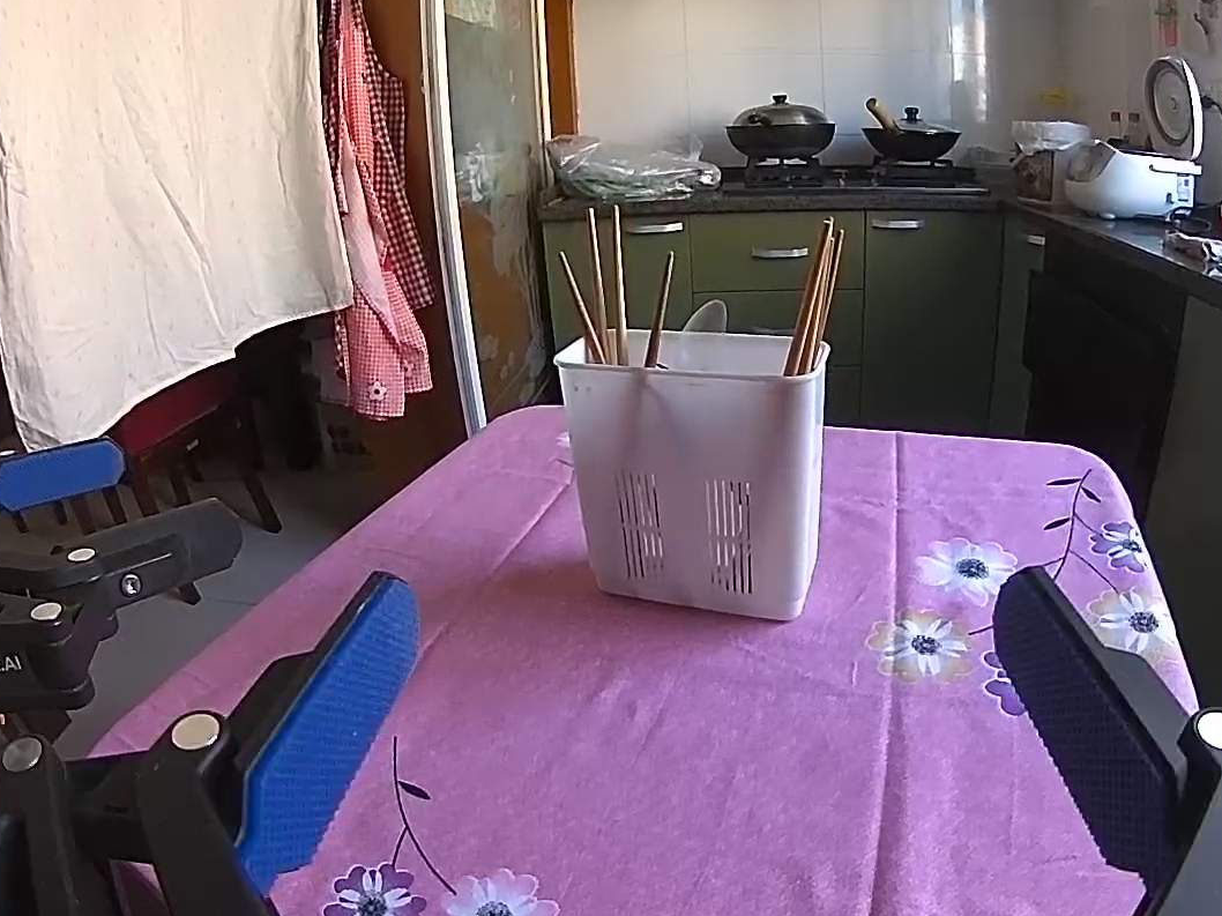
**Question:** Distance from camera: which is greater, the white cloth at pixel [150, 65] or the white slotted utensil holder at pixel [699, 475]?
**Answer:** The white cloth

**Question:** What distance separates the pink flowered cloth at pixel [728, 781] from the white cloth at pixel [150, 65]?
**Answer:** Roughly 1195 mm

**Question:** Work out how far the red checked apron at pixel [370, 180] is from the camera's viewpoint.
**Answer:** Roughly 1217 mm

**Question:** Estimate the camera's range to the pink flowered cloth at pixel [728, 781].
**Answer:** Roughly 297 mm

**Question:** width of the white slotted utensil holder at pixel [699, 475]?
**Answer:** Roughly 139 mm

